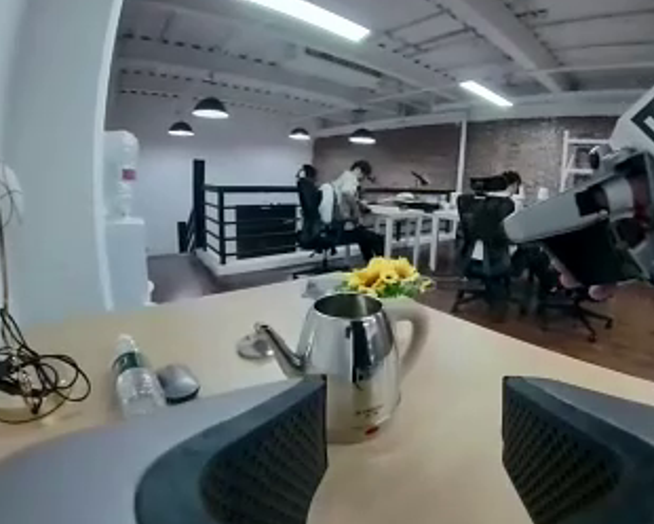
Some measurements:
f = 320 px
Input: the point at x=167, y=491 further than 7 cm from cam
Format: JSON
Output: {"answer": false}
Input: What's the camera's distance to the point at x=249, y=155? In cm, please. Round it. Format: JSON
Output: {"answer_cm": 552}
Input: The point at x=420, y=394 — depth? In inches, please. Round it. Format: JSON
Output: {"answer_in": 19}
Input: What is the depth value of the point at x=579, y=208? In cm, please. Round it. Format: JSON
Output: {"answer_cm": 18}
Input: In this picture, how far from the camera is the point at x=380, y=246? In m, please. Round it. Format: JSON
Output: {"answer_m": 3.48}
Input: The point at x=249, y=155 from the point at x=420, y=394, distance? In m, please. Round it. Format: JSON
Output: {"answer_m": 5.65}
